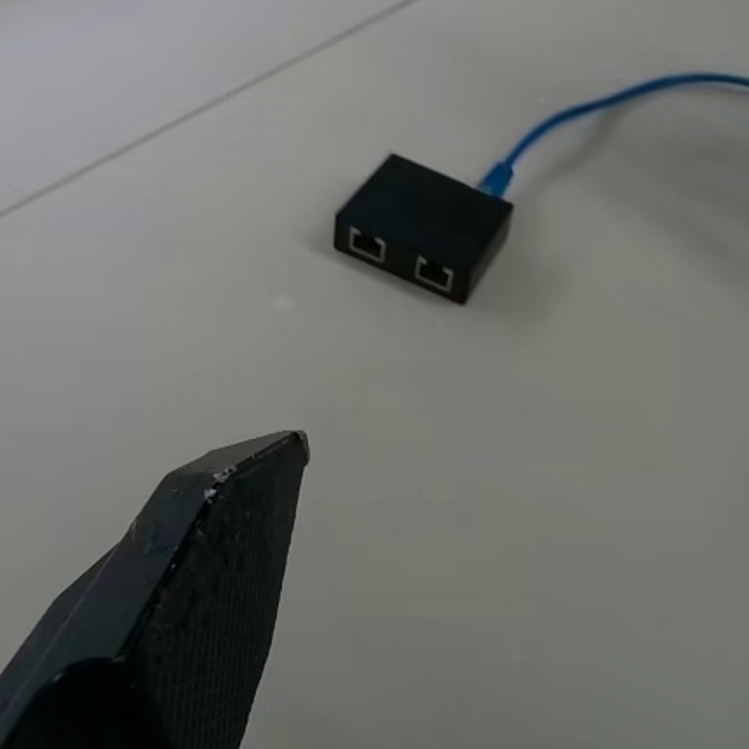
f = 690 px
In the real world, how wide is the small matte-black box at [420, 225], in inches? Number only.
2.0
What's the distance to the small matte-black box at [420, 225] from the camera position, in inches? Number only.
9.1
